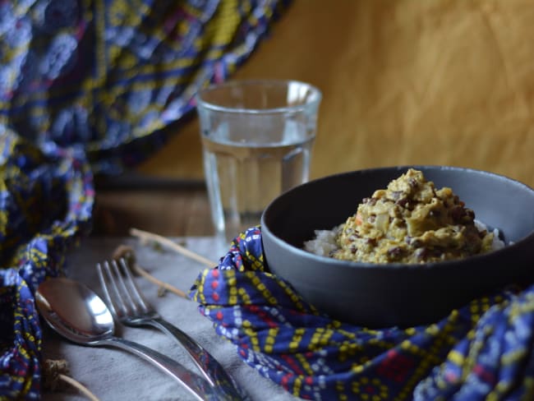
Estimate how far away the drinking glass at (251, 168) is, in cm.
59.0
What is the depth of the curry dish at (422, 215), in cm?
42.0
